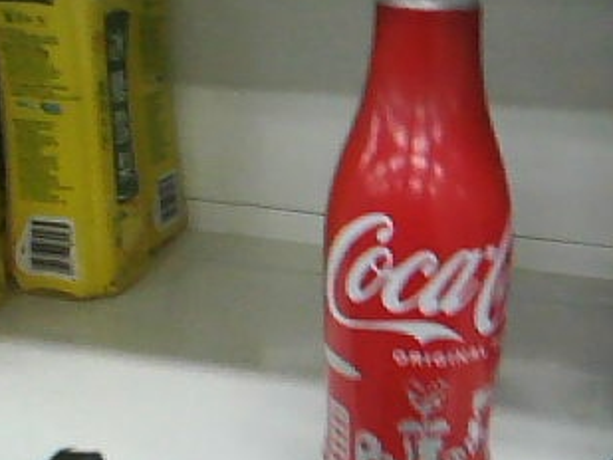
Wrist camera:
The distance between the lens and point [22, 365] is 42.8 cm.
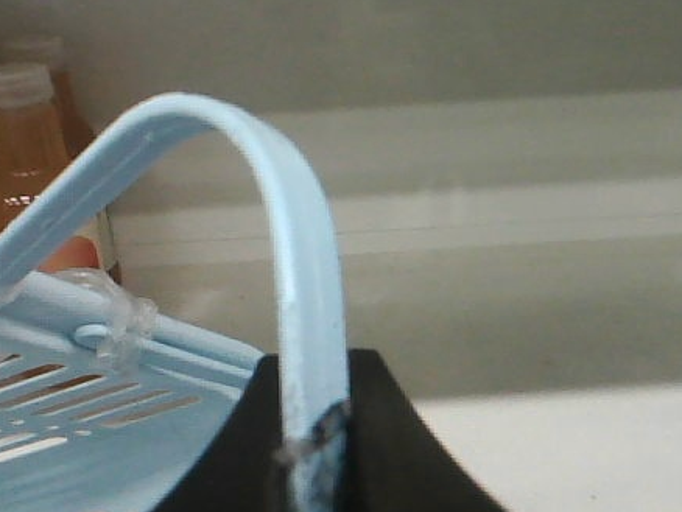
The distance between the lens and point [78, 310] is 18.7 cm.
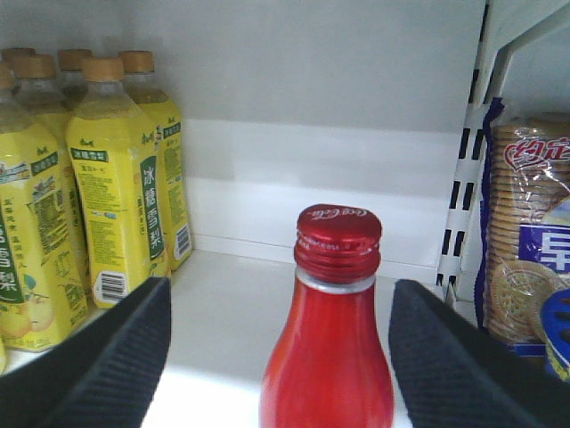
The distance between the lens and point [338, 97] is 40.1 cm.
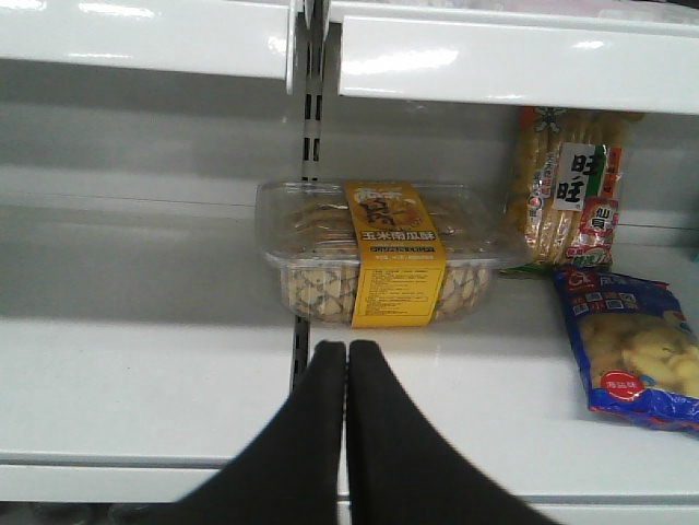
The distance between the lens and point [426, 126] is 60.8 cm.
